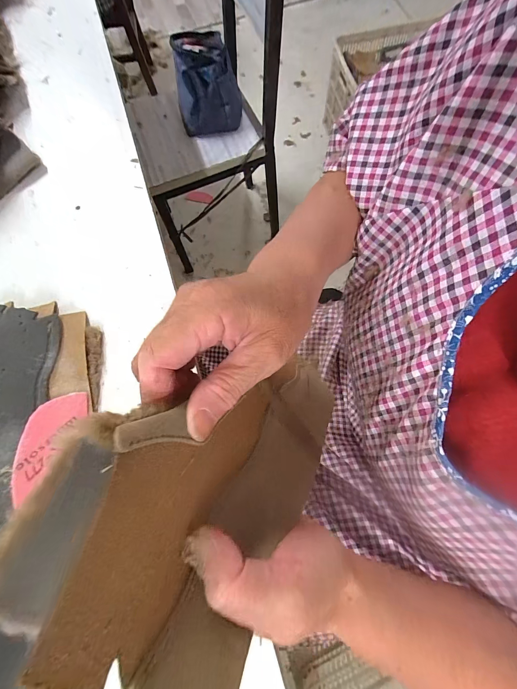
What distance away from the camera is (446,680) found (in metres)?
0.166

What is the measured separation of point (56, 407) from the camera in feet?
0.990

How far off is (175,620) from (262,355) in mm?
123

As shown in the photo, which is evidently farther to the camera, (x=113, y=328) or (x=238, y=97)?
(x=238, y=97)

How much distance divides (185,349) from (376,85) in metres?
0.270

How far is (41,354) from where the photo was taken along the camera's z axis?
31.7 cm

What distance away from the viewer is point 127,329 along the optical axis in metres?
0.356

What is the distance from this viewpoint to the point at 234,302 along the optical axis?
0.498ft

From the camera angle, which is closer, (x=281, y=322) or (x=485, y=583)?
(x=281, y=322)

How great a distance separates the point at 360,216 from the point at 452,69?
0.106m

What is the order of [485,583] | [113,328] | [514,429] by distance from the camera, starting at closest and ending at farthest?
[514,429] → [485,583] → [113,328]

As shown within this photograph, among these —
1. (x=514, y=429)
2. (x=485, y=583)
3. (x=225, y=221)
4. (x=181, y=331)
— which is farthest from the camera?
(x=225, y=221)

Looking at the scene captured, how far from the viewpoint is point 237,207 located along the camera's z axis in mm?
1265

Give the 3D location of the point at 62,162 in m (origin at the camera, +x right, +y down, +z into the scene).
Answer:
(-0.301, -0.279, 0.454)

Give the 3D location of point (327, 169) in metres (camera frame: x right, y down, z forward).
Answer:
(0.070, -0.179, 0.302)

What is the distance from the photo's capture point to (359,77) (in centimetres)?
116.0

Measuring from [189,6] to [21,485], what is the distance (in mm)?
2460

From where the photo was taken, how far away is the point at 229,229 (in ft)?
4.142

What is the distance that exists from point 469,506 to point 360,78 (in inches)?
60.15

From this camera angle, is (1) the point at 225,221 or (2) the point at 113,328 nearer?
(2) the point at 113,328

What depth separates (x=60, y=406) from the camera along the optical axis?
30.3 cm

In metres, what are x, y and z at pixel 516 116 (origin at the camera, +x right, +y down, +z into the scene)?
(0.138, -0.122, 0.158)

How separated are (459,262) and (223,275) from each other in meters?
1.097
